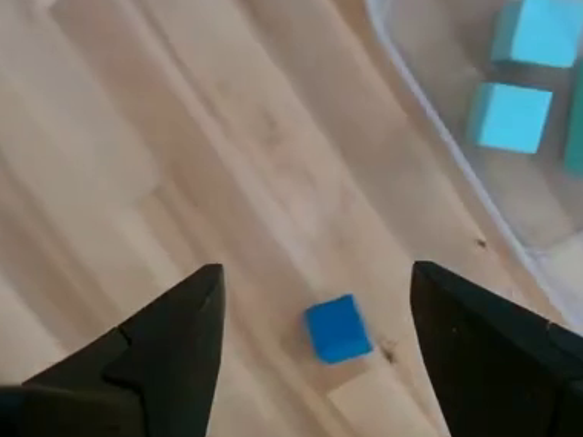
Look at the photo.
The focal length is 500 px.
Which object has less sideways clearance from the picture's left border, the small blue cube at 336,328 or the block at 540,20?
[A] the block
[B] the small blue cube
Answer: [B] the small blue cube
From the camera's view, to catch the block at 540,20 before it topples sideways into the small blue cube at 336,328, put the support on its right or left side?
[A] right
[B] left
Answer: [B] left
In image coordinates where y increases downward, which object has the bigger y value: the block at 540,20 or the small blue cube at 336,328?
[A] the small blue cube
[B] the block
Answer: [A] the small blue cube
